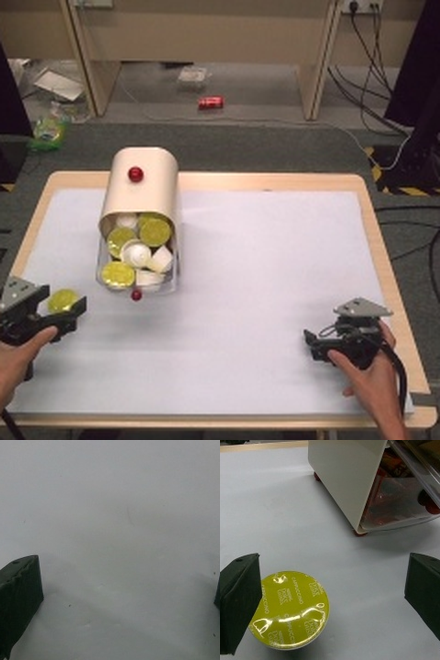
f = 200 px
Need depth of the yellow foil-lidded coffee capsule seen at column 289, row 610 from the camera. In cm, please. 12.3 centimeters
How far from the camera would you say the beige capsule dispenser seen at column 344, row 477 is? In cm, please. 20.2 centimeters
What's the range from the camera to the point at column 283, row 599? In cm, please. 12.7 centimeters
